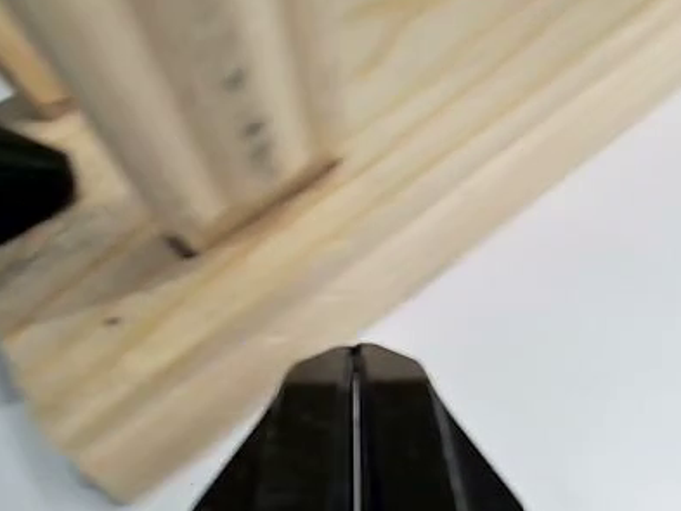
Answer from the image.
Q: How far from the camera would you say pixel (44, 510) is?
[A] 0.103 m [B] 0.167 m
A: A
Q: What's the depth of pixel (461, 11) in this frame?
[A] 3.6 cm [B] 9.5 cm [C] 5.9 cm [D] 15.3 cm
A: D
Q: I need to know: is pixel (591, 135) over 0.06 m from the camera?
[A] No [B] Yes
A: B
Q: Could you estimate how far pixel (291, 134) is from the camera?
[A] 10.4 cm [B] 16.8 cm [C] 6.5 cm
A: A
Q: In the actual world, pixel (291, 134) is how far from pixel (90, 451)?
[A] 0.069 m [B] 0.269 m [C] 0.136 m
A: A
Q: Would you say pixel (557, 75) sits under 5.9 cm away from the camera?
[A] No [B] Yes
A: A
